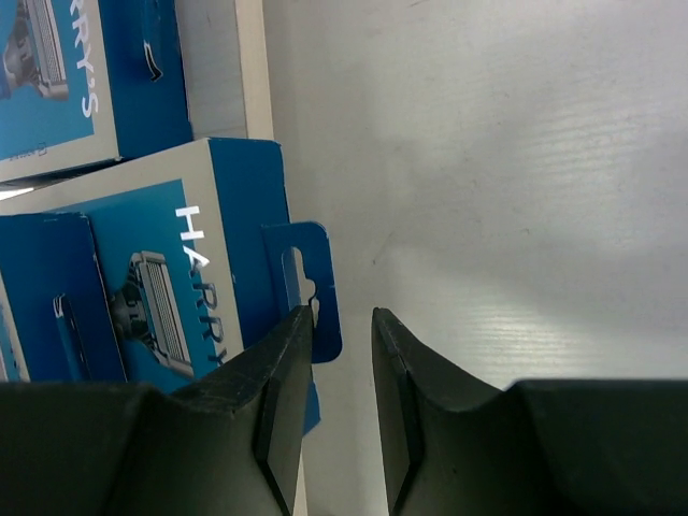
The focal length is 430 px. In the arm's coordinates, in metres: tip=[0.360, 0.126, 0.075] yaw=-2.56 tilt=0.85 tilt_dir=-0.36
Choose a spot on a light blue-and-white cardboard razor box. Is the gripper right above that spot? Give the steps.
Light blue-and-white cardboard razor box: pixel (195, 233)
Going straight down, the gripper lands at: (414, 271)
Gap right in the picture ≈ -0.032 m
Gap up in the picture ≈ 0.028 m
Picture right, in the arm's axes = (cos(yaw), sin(yaw)) = (cos(-2.56), sin(-2.56)) = (-0.836, -0.549)
Picture up, in the arm's axes = (-sin(yaw), cos(yaw)) = (0.549, -0.836)
Move = gap right × picture right + gap up × picture up = -0.032 × (-0.836, -0.549) + 0.028 × (0.549, -0.836) = (0.042, -0.006) m
Goal = tip + move = (0.360, 0.126) + (0.042, -0.006) = (0.402, 0.120) m
Length of the move = √(0.042² + (-0.006)²) = 0.042 m
Lined up (within 0.02 m)? 0.042 ≥ 0.02, so no
